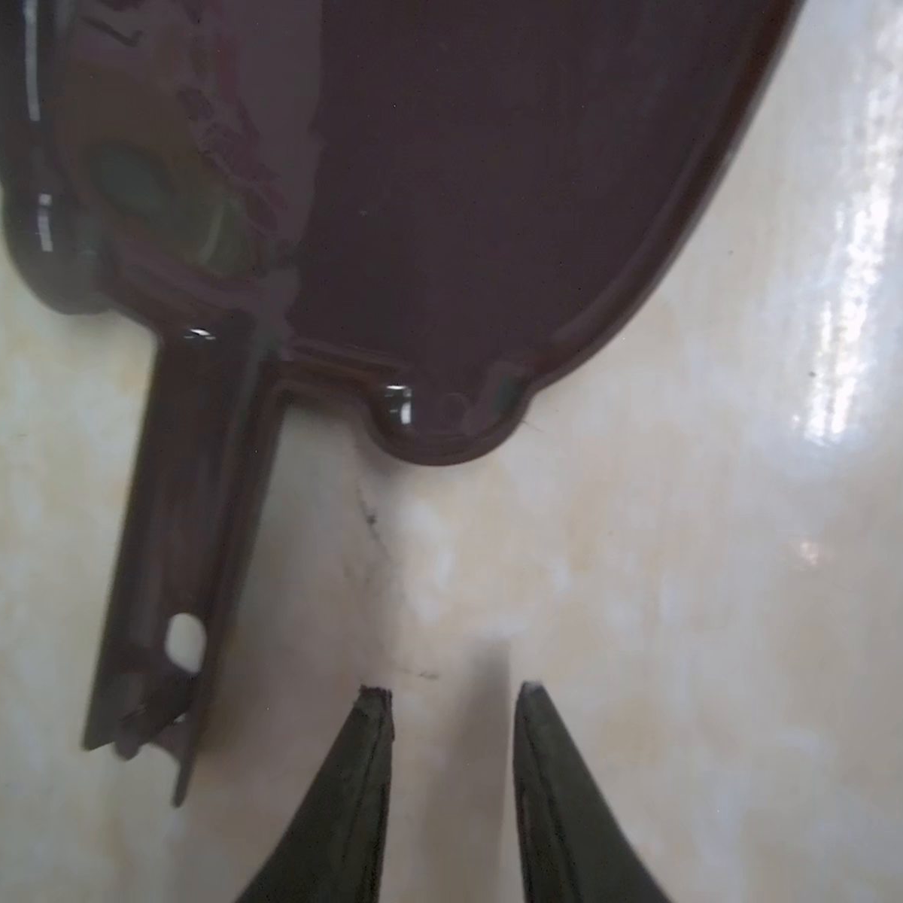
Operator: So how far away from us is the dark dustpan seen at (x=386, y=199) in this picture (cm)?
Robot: The depth is 10.4 centimetres.
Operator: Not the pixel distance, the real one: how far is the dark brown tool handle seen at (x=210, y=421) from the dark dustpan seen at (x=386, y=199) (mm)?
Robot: I'd say 61 millimetres.
